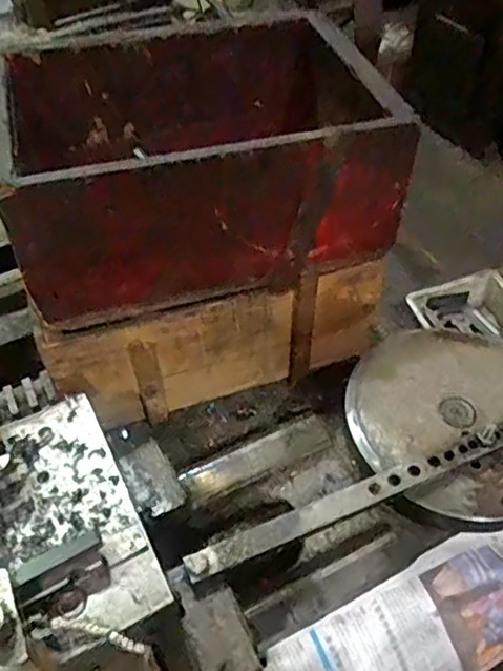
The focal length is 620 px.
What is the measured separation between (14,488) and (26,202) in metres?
0.206

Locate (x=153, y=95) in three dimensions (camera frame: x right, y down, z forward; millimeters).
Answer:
(-106, -261, 674)

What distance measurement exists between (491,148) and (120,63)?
6.988ft

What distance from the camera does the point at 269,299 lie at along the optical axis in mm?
621

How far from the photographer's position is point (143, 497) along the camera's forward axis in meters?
0.492

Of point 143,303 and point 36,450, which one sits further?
point 143,303

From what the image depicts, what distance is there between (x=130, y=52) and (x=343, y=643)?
593 millimetres

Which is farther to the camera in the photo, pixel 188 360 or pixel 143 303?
pixel 188 360

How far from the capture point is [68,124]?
2.165 feet

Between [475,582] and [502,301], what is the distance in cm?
36.1

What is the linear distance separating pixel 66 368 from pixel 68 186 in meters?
0.201

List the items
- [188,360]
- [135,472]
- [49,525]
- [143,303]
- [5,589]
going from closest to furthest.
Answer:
1. [5,589]
2. [49,525]
3. [135,472]
4. [143,303]
5. [188,360]

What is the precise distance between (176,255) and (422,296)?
14.19 inches

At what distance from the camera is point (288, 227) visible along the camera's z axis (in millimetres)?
562

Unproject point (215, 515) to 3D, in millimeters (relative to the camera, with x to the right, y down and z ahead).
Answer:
(-30, 151, 525)

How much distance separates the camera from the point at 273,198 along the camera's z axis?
0.534 meters

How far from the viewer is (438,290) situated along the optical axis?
0.787 meters

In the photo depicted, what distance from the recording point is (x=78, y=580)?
392mm

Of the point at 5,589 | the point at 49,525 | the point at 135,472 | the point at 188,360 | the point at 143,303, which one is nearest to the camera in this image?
the point at 5,589

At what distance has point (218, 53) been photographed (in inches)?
25.82

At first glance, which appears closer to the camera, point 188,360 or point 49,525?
point 49,525

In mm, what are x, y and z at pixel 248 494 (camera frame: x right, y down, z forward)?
(-3, 136, 535)

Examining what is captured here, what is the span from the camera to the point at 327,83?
643 mm
